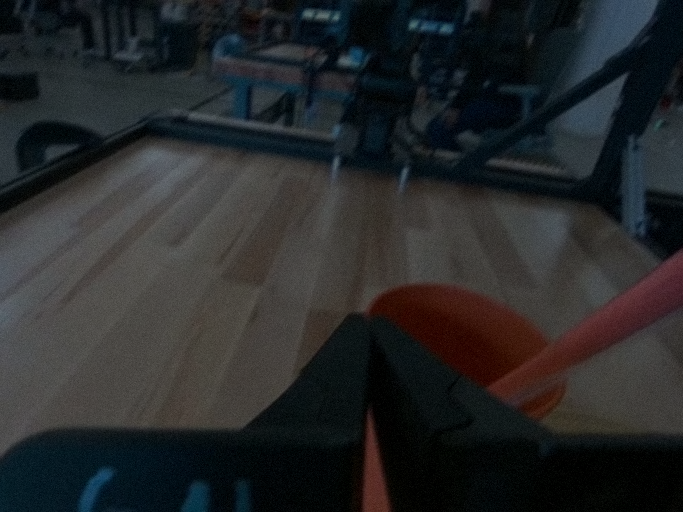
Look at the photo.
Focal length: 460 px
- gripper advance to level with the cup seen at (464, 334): 10.8 centimeters.
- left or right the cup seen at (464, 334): Right.
